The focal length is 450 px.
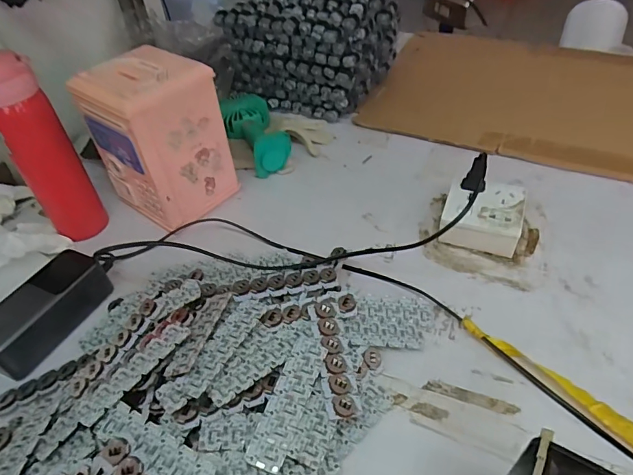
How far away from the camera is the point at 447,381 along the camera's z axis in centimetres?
40.8

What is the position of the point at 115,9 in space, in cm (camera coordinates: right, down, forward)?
(-35.0, -39.7, 77.4)

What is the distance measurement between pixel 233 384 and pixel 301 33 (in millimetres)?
535

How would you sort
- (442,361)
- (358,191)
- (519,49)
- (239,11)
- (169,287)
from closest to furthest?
(442,361), (169,287), (358,191), (239,11), (519,49)

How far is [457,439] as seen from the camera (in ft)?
1.22

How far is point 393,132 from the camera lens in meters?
0.74

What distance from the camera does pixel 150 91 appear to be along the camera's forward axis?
0.48 m

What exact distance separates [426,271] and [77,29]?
67.6 cm

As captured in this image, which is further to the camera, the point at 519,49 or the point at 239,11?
the point at 519,49

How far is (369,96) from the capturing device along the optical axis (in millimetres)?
818

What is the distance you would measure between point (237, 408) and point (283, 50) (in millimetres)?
571

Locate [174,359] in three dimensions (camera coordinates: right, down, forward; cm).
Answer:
(-12.4, 10.6, 39.0)

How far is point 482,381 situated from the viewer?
1.331ft

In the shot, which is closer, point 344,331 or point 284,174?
point 344,331

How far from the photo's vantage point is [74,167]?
550 millimetres

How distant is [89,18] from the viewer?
29.15 inches

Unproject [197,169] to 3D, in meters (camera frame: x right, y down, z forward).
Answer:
(-0.151, -0.086, 0.566)

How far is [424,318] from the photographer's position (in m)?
0.46

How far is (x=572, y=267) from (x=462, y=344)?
6.78 inches

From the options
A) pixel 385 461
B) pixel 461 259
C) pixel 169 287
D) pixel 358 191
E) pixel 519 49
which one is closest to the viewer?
pixel 385 461

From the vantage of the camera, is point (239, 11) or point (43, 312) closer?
point (43, 312)

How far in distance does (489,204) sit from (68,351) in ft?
1.59

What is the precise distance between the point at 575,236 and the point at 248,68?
0.59 m
